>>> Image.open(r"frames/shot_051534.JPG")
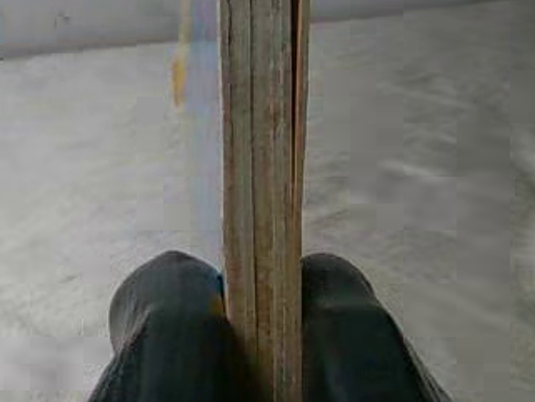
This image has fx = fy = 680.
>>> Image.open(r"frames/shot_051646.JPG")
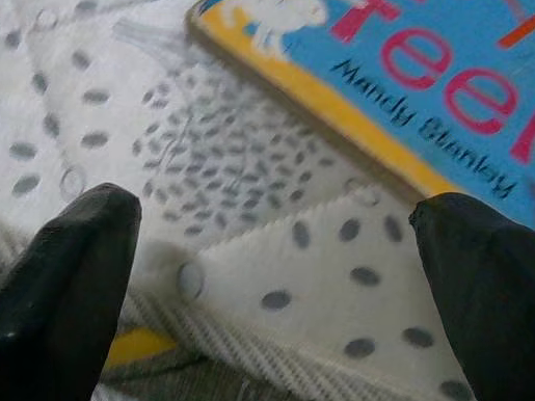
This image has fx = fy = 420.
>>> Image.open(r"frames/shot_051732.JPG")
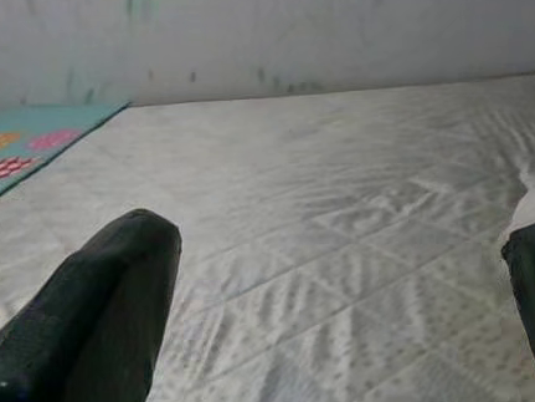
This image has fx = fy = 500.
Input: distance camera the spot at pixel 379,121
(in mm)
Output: 1051 millimetres
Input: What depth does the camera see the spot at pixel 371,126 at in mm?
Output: 1030 millimetres
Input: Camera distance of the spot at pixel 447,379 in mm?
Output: 424 millimetres
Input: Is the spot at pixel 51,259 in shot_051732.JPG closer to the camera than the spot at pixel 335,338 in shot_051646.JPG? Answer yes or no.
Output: no
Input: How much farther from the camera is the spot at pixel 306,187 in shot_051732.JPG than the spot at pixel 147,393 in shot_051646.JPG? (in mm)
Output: 680 millimetres
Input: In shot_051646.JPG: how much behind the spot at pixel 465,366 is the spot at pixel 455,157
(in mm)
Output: 59 millimetres
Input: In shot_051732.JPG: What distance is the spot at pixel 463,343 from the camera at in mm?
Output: 459 millimetres
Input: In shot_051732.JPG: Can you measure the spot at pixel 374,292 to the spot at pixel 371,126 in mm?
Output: 555 millimetres
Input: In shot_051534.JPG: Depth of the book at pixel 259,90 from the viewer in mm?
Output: 77 millimetres
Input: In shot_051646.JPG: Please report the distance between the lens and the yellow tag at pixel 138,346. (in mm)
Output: 125 millimetres
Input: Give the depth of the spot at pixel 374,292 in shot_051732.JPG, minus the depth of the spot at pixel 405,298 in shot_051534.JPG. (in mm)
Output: -135 millimetres
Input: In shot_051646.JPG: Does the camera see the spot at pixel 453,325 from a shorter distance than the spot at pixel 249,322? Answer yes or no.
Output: yes
